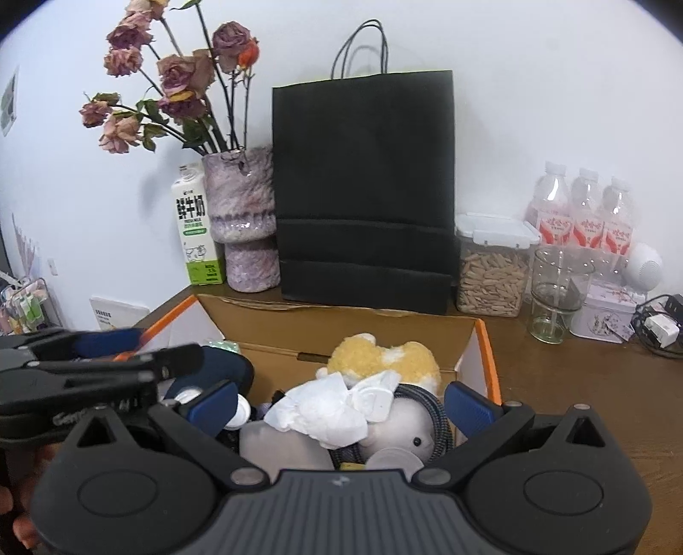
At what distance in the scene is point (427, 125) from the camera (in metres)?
0.318

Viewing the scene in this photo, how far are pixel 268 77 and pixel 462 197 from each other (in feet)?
1.284

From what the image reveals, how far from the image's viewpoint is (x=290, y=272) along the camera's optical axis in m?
0.479

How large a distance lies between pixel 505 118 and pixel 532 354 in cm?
34.3

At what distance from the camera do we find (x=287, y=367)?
0.349 m

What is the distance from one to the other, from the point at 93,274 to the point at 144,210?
47.3 cm

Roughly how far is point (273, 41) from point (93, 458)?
611mm

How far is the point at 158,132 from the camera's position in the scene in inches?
15.20

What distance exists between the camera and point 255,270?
511 millimetres

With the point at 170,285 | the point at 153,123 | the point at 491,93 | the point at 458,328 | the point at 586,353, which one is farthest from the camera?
the point at 170,285

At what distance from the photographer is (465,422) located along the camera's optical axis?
0.109m

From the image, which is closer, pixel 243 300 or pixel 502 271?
pixel 243 300

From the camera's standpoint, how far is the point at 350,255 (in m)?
0.440

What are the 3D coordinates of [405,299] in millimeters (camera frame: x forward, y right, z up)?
(438, 87, 12)

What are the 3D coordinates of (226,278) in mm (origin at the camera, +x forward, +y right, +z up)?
(587, -226, 57)

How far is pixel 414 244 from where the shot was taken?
0.399 metres

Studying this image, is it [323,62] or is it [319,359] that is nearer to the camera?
[319,359]

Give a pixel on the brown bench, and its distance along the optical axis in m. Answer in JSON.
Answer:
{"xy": [597, 384], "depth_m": 0.273}
